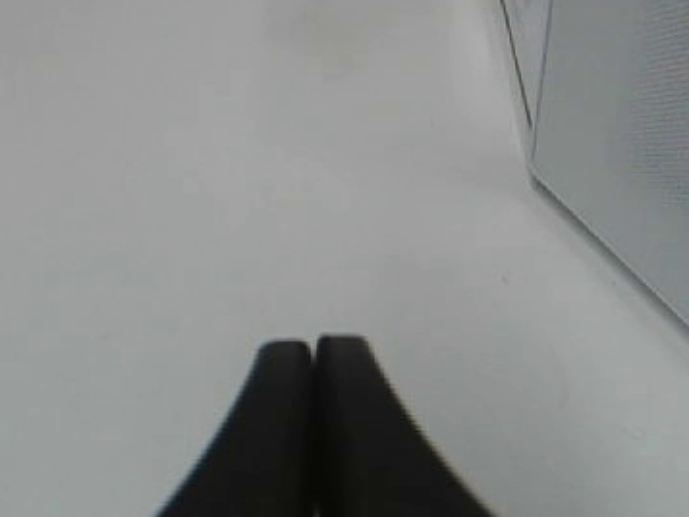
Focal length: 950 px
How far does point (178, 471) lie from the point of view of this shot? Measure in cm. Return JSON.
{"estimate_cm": 39.9}

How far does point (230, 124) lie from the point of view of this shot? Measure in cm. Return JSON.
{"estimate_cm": 51.1}

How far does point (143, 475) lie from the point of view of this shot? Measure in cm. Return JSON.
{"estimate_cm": 39.8}

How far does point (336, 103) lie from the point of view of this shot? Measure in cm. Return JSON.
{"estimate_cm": 51.3}

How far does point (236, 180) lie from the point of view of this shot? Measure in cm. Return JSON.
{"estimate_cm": 48.7}

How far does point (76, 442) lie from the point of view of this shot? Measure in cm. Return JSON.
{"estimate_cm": 40.9}

